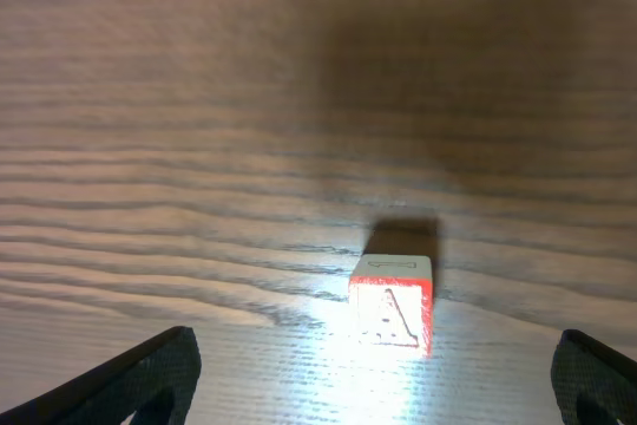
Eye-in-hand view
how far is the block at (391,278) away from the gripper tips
~4.0 centimetres.
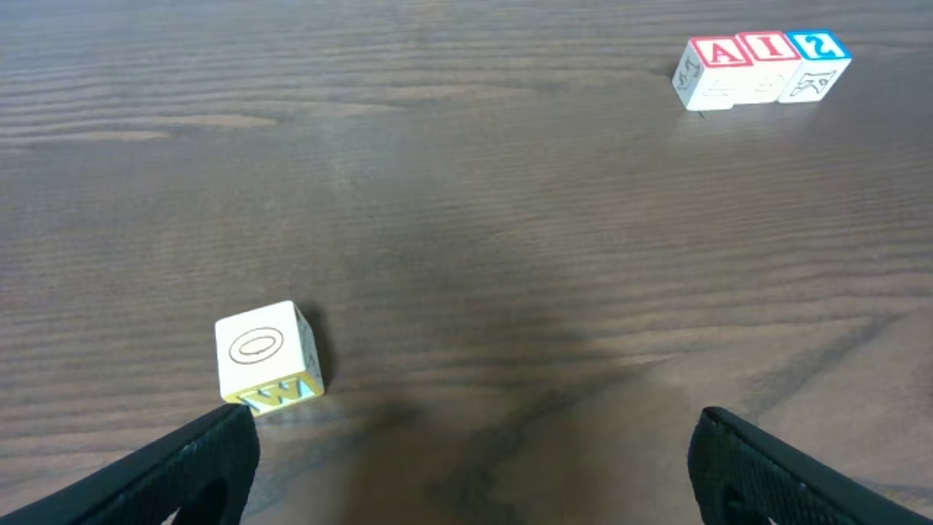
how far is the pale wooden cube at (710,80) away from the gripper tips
~26.5 centimetres.
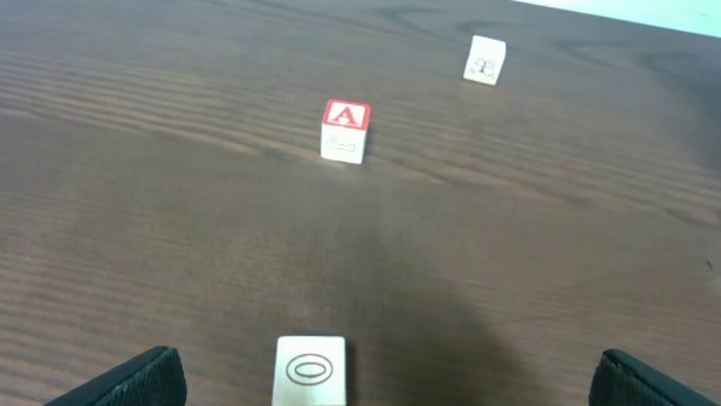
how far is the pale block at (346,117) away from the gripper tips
~22.7 centimetres.
